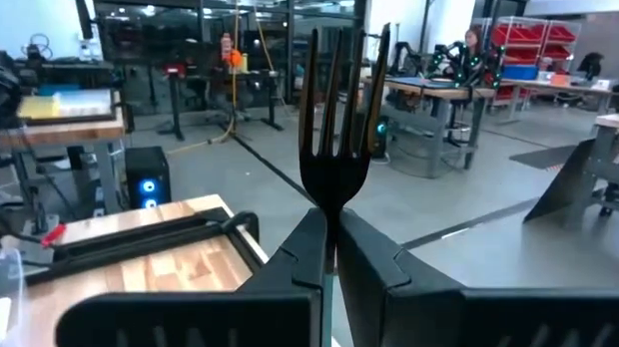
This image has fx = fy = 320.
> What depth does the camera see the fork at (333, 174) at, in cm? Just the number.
10.2
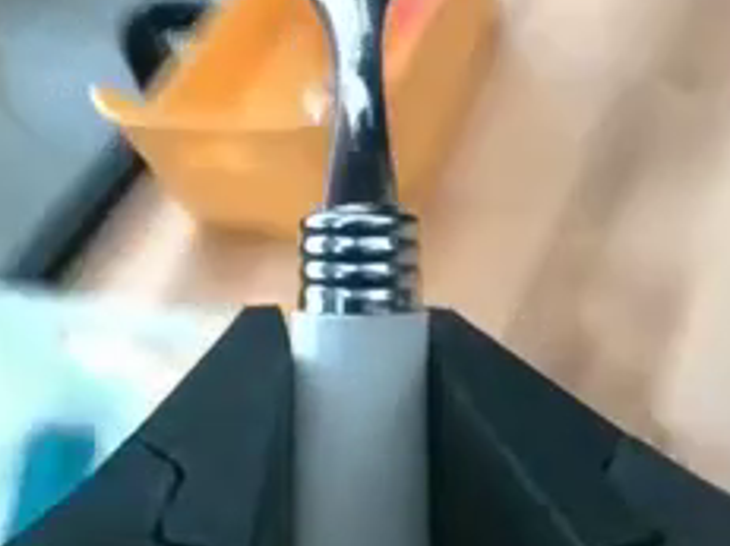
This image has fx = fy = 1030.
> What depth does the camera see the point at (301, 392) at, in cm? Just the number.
9.3
